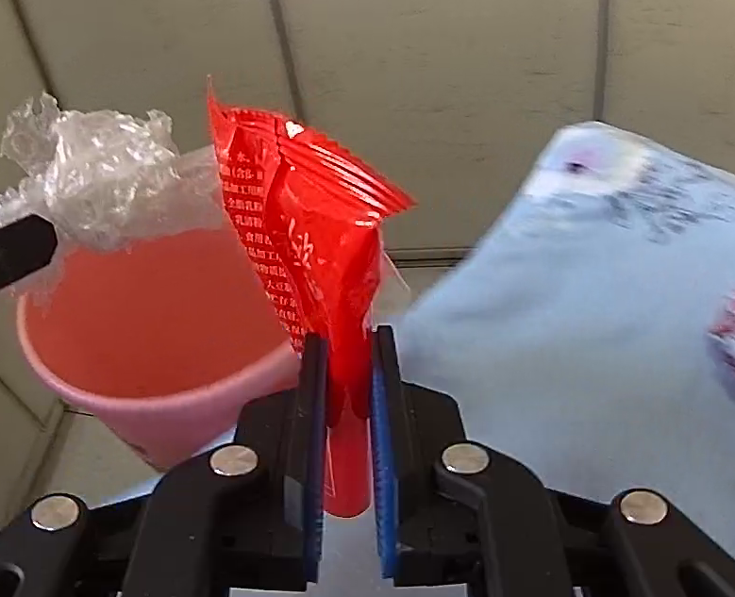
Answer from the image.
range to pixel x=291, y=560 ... 71 mm
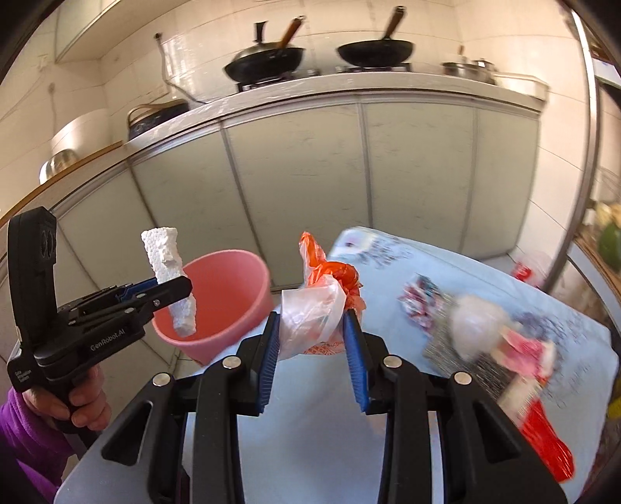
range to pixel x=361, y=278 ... 347 mm
